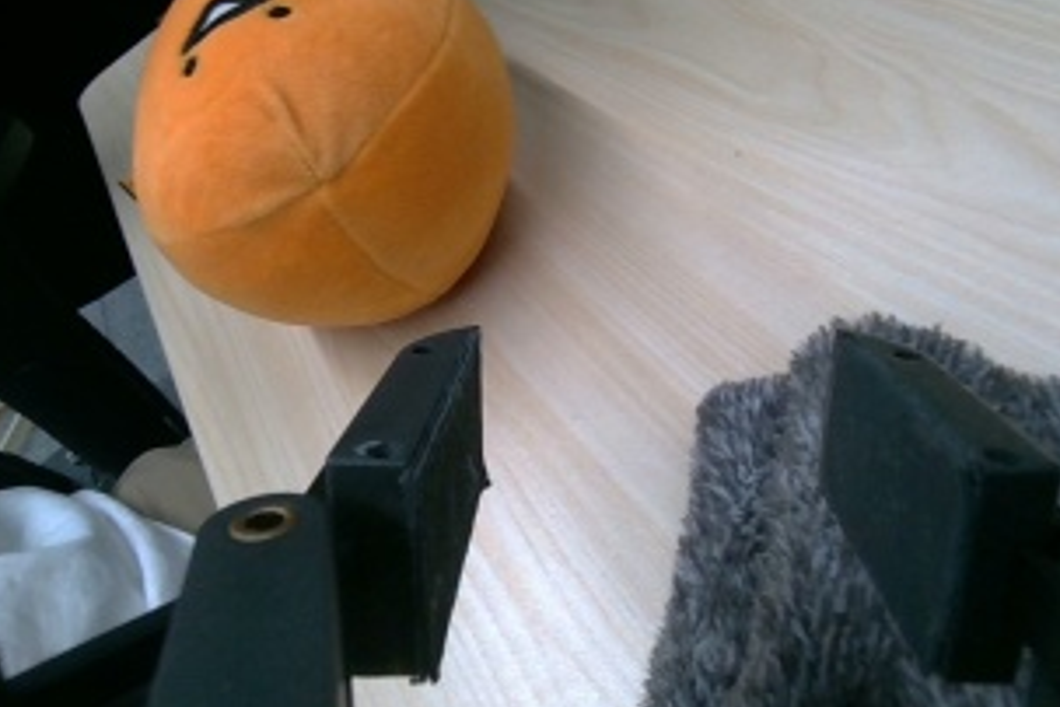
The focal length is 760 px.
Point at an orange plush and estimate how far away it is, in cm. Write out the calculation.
Position in the image: (327, 127)
Edge pixels: (134, 134), (512, 134)
Size in the image = 512 - 134 = 378 px
Physical size ≈ 10.3 cm
Distance from the camera = focal length * physical size / size in the image = 760 * 10.3 / 378 = 20.7 cm
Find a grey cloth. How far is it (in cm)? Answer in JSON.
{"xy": [785, 670], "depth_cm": 11.6}
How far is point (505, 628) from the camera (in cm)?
18.9
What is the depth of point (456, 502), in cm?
8.8
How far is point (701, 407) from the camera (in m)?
0.179
